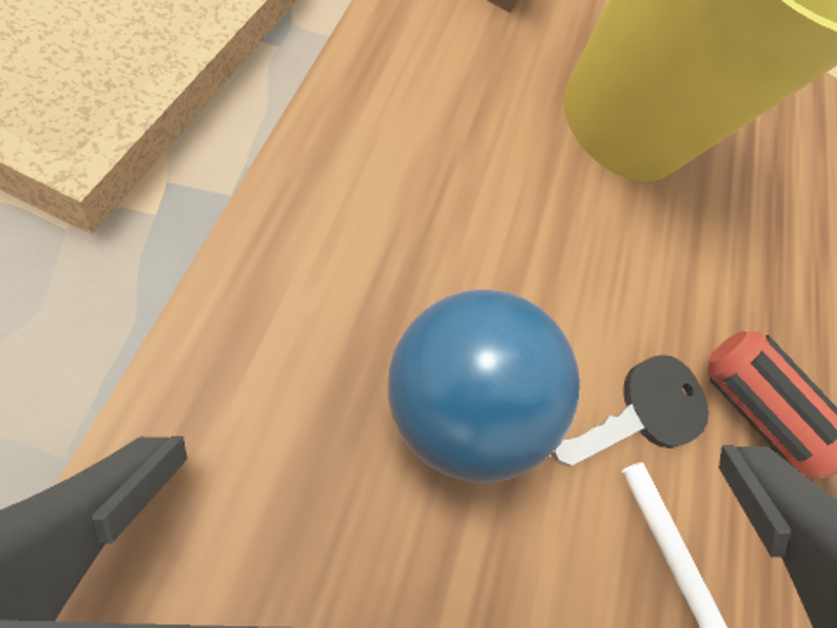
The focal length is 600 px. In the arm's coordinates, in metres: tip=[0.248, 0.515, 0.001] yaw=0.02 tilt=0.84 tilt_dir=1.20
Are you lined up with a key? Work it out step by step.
Key: pixel (647, 410)
Spot straight below the gripper: (437, 458)
Offset right in the image ≈ 0.068 m
Offset up in the image ≈ 0.024 m
Image right, in the arm's axes = (cos(yaw), sin(yaw)) = (cos(0.02), sin(0.02)) = (1.000, 0.020)
Image up, in the arm's axes = (-sin(yaw), cos(yaw)) = (-0.020, 1.000)
Move = offset right * image right + offset up * image up = 0.068 * (1.000, 0.020) + 0.024 * (-0.020, 1.000) = (0.068, 0.025) m
New position = tip + move = (0.248, 0.515) + (0.068, 0.025) = (0.316, 0.540) m
Distance to move = sqrt(0.068^2 + 0.025^2) = 0.072 m
Lined up (within 0.02 m)? 0.072 >= 0.02, so no
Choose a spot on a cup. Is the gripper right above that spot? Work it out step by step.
Cup: pixel (703, 72)
Spot straight below the gripper: (437, 458)
Offset right in the image ≈ 0.059 m
Offset up in the image ≈ 0.103 m
Image right, in the arm's axes = (cos(yaw), sin(yaw)) = (cos(0.02), sin(0.02)) = (1.000, 0.020)
Image up, in the arm's axes = (-sin(yaw), cos(yaw)) = (-0.020, 1.000)
Move = offset right * image right + offset up * image up = 0.059 * (1.000, 0.020) + 0.103 * (-0.020, 1.000) = (0.057, 0.104) m
New position = tip + move = (0.248, 0.515) + (0.057, 0.104) = (0.305, 0.619) m
Distance to move = sqrt(0.057^2 + 0.104^2) = 0.119 m
Lined up (within 0.02 m)? 0.119 >= 0.02, so no
